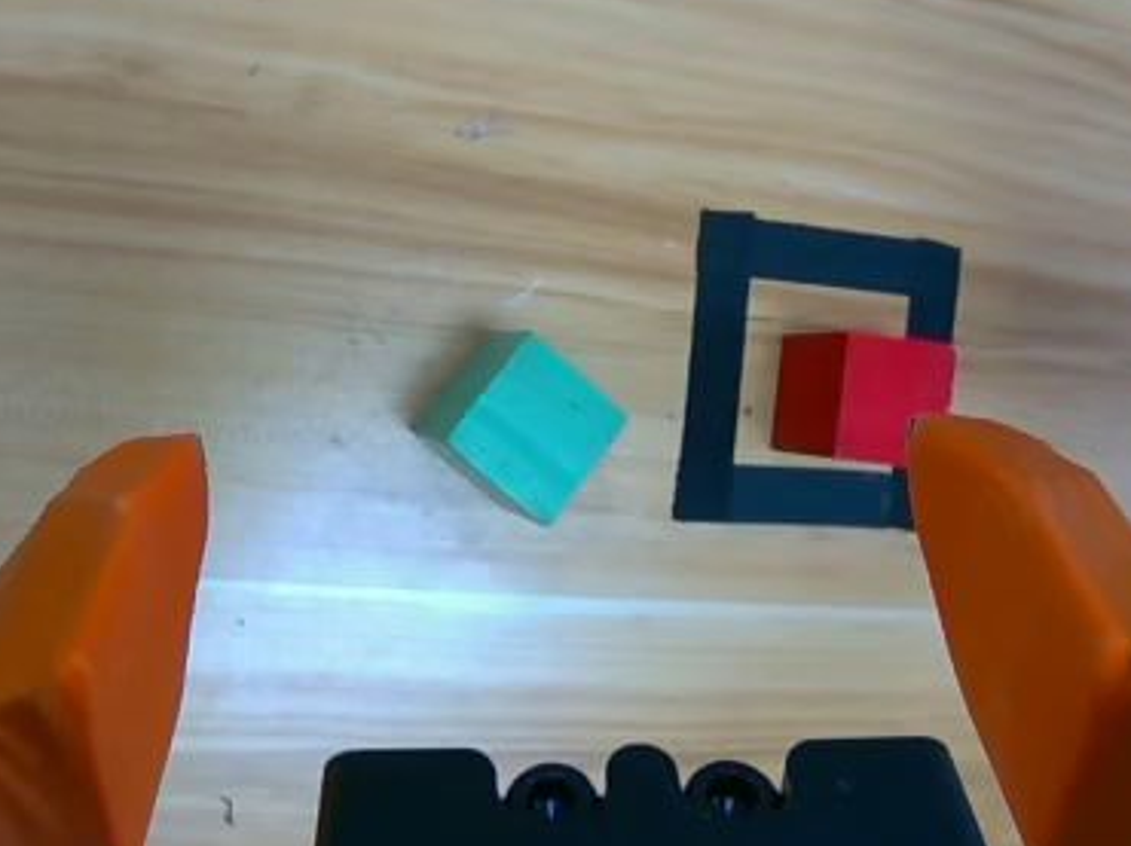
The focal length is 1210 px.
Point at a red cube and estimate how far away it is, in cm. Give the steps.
Position in the image: (851, 392)
Edges: (777, 386), (949, 408)
Size in pixels = √((949 − 777)² + (408 − 386)²) = 173 px
Actual size ≈ 5.5 cm
Distance from the camera = focal length × actual size / size in pixels = 1210 × 5.5 / 173 = 38.5 cm
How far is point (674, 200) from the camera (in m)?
0.40
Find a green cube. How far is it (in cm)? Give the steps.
Position in the image: (527, 426)
Edges: (461, 370), (585, 475)
Size in pixels = √((585 − 461)² + (475 − 370)²) = 162 px
Actual size ≈ 4.8 cm
Distance from the camera = focal length × actual size / size in pixels = 1210 × 4.8 / 162 = 35.9 cm
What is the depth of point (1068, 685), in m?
0.10
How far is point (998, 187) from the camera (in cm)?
42.9
